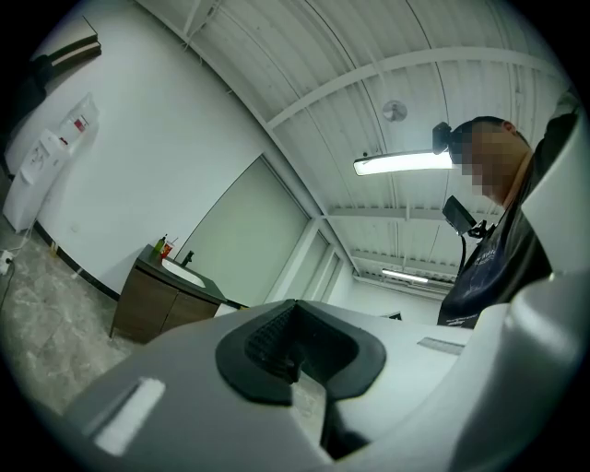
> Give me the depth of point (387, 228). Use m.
2.35 m.
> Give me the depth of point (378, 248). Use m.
3.05 m.
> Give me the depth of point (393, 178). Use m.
1.54 m.
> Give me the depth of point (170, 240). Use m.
1.12 m.
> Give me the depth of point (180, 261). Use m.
1.35 m.
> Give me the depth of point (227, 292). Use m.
1.78 m.
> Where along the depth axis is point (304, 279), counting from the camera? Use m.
2.94 m.
